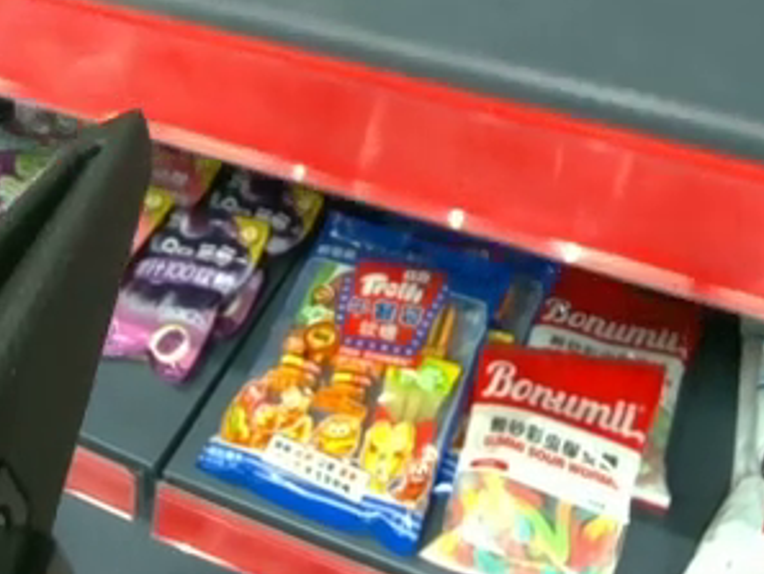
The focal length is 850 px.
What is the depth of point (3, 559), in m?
0.063
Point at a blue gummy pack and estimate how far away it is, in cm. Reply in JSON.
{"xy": [330, 441], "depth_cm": 57.6}
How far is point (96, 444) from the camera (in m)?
0.617
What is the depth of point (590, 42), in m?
0.250
